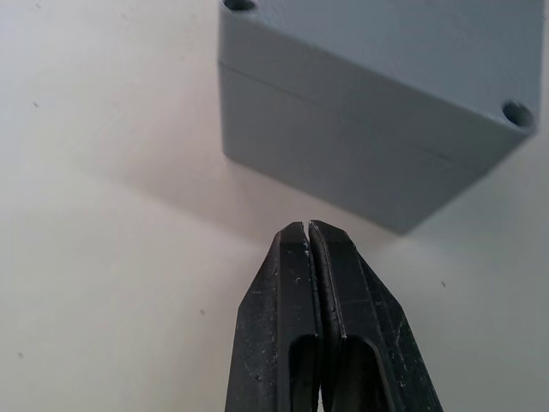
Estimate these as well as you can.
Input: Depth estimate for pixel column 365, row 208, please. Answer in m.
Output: Around 0.115 m.
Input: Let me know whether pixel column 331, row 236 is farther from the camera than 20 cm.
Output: No.
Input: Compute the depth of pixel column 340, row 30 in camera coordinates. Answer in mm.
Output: 75 mm from the camera.
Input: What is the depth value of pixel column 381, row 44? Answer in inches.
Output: Roughly 3.0 in from the viewpoint.
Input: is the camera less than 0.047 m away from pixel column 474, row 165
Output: No.
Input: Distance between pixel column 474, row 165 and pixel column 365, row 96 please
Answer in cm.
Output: About 3.2 cm.
